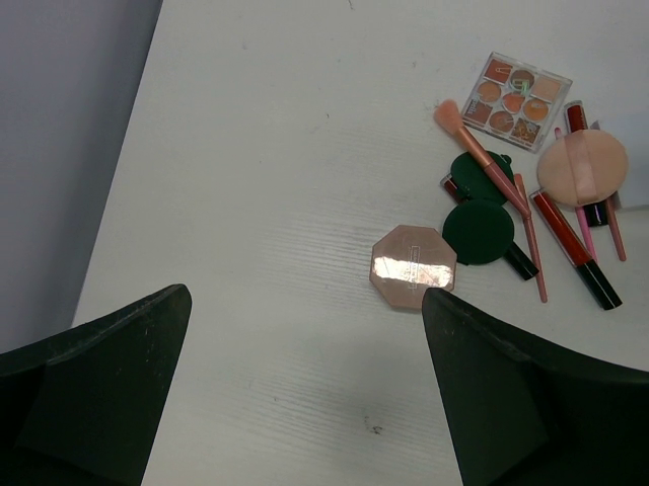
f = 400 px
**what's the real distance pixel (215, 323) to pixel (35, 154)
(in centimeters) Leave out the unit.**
20.6

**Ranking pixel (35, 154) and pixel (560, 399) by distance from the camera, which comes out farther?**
pixel (35, 154)

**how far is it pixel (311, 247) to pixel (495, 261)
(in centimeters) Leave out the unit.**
14.9

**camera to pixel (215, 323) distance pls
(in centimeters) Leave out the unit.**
34.1

